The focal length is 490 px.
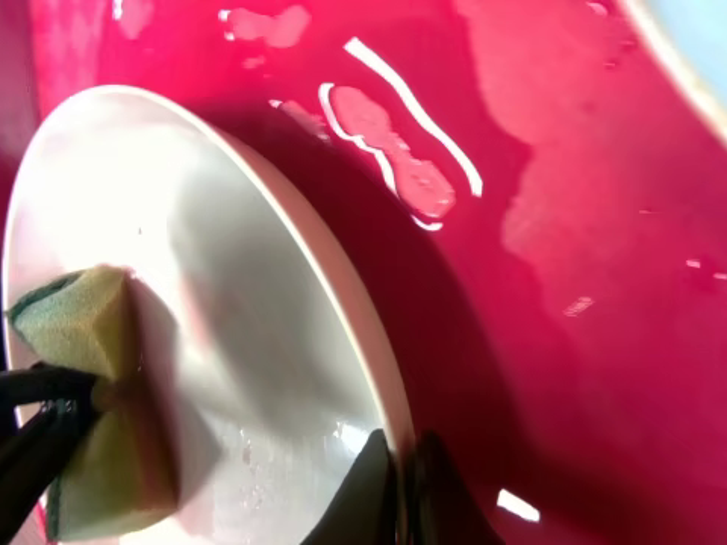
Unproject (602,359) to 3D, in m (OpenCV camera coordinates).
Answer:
(0.039, 0.014, 0.078)

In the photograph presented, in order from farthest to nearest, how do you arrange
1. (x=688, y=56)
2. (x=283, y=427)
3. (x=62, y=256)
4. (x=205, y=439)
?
(x=62, y=256) > (x=205, y=439) > (x=283, y=427) > (x=688, y=56)

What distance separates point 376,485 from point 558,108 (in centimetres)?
6.5

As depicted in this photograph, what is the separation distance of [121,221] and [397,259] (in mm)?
98

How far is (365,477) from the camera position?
0.071 metres

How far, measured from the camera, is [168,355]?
0.502ft

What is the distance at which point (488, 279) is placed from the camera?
0.294 feet

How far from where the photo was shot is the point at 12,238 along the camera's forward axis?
176mm

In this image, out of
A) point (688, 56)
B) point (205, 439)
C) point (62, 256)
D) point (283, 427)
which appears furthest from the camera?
point (62, 256)

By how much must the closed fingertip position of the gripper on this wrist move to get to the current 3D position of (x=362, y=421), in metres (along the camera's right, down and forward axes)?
(-0.008, -0.003, 0.009)

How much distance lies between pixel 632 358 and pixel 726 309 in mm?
15

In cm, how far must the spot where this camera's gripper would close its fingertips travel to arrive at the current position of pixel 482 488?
1.8

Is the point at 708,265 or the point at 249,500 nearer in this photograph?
the point at 708,265

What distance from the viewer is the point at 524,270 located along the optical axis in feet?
0.278

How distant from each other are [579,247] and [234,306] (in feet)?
0.282

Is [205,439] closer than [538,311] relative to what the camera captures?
No

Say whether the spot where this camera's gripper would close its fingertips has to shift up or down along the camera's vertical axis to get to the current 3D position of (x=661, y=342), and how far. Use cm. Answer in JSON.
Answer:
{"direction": "up", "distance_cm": 2.4}

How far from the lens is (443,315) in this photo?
97 mm

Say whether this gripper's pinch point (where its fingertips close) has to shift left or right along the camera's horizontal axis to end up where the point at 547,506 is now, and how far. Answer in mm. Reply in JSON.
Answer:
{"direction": "right", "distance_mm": 26}

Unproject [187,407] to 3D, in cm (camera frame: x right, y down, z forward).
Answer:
(-5.2, 4.0, 15.1)

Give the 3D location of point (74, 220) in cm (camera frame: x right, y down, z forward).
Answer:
(-9.5, -1.7, 17.0)

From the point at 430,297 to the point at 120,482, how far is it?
11.6 centimetres

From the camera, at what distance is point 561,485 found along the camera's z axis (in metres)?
0.085

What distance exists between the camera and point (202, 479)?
0.489 feet

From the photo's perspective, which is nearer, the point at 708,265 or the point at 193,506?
the point at 708,265

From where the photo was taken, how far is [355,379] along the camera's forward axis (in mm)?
104

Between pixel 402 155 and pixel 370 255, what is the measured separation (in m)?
0.022
